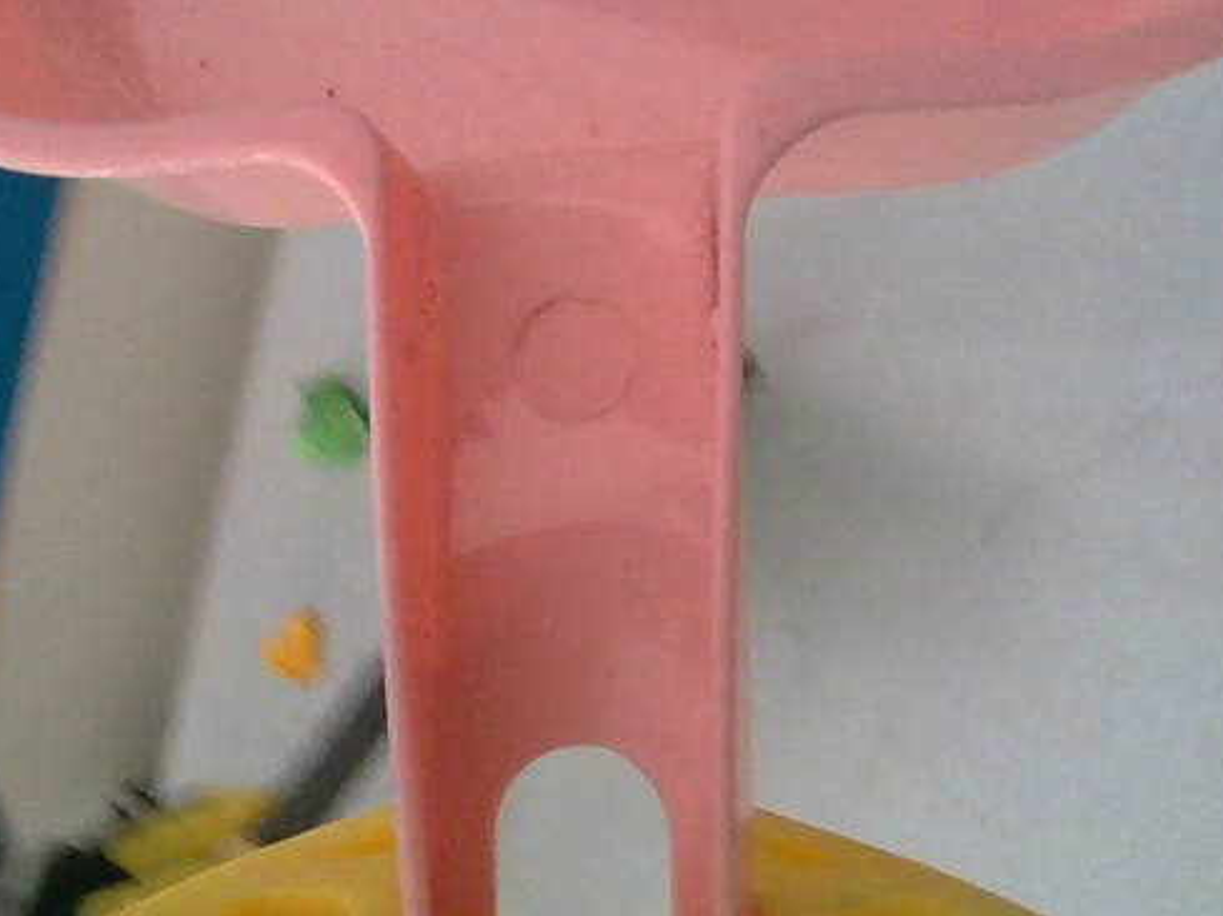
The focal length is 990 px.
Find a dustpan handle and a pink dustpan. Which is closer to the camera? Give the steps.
Dustpan handle: at (556, 324), depth ≈ 7.2 cm
Pink dustpan: at (548, 96), depth ≈ 10.2 cm
Depths: 7.2 < 10.2
Answer: dustpan handle
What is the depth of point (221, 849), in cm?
34.7
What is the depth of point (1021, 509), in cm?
34.1
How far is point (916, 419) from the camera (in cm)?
37.1
